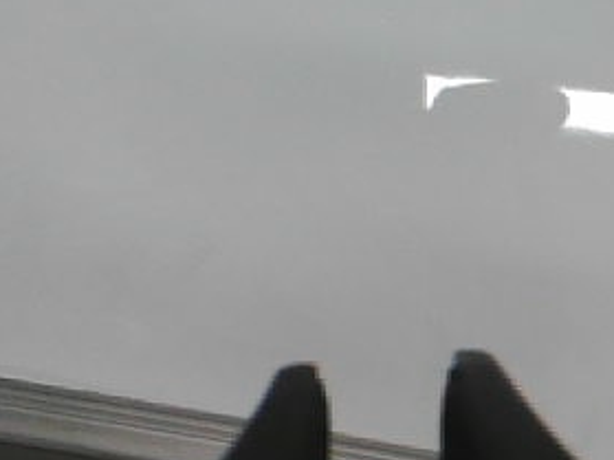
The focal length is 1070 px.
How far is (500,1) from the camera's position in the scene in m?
0.310

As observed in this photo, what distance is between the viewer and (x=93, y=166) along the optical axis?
1.126 feet

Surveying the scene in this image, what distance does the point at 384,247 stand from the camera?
0.329 m

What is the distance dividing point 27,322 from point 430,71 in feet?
0.495

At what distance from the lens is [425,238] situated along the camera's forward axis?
0.326m

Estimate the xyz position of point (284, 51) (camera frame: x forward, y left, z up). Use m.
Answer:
(0.326, 0.007, 0.054)

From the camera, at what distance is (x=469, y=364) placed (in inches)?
4.49

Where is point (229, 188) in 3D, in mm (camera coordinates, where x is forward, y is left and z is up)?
(336, 24, 13)

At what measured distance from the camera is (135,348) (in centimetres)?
34.9

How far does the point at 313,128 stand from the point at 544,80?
0.234ft

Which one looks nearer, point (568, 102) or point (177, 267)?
point (568, 102)

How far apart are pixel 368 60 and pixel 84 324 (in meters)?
0.123

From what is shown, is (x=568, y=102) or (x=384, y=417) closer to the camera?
(x=568, y=102)

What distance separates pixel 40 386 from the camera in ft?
1.171

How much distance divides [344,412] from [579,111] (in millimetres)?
117

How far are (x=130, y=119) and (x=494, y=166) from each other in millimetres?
113

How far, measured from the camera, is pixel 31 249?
13.83 inches

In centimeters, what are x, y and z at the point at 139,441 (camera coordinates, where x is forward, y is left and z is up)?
(34.9, 5.2, -6.5)

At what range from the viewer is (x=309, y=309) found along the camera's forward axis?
1.103ft

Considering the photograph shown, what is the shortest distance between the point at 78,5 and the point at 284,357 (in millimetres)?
127
